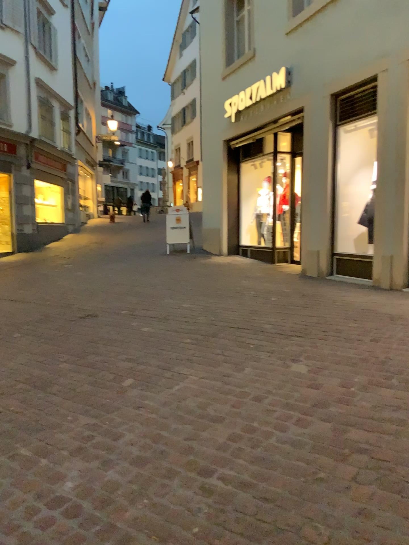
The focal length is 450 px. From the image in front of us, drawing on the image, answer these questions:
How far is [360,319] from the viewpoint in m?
4.13

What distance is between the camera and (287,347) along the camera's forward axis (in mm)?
3623

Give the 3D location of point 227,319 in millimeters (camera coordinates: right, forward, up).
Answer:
(244, 4523, -531)

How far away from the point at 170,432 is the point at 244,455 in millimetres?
485

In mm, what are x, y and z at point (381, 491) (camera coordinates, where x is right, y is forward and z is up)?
(735, 1863, -933)

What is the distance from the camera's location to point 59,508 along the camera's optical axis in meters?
1.96

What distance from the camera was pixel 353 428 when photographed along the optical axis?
236 centimetres

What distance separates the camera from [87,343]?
4270 millimetres

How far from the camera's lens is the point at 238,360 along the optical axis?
11.4ft

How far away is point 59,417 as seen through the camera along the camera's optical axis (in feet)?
9.24

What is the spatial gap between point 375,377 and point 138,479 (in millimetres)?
1643

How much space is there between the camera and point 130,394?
3066 millimetres

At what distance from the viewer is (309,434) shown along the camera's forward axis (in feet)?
7.69

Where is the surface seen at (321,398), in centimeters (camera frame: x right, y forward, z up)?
(71, 271, -79)

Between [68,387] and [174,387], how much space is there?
809mm

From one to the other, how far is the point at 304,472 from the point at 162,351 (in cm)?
198

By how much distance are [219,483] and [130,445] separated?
610 mm
